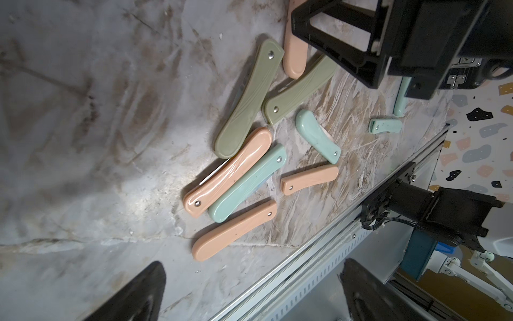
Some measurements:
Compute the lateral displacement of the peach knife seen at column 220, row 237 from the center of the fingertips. The left-right offset of the peach knife seen at column 220, row 237 with respect to the end effector is 3.2 centimeters to the left.
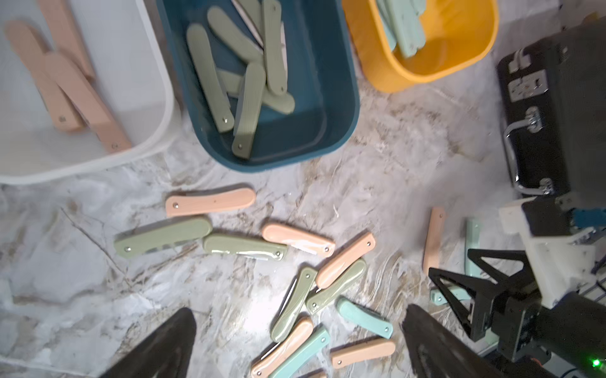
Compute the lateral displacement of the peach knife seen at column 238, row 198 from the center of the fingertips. The left-right offset of the peach knife seen at column 238, row 198 with respect to the end effector is 7.1 centimeters to the left.
